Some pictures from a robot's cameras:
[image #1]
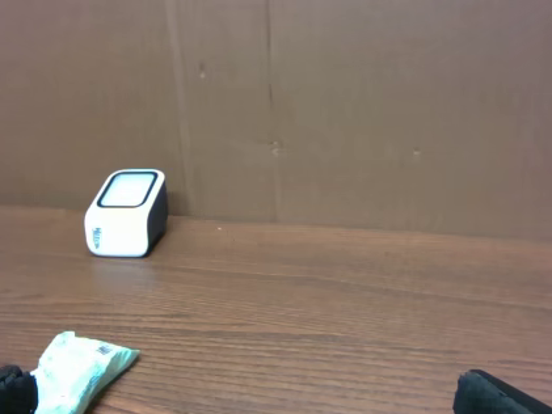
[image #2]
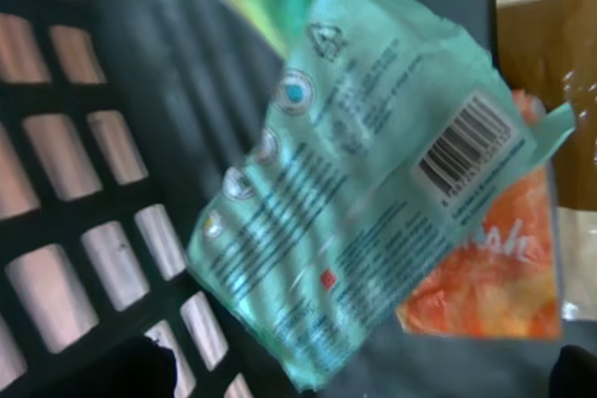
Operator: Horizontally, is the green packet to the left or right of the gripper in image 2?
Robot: Right.
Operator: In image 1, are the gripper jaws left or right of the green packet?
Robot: Right.
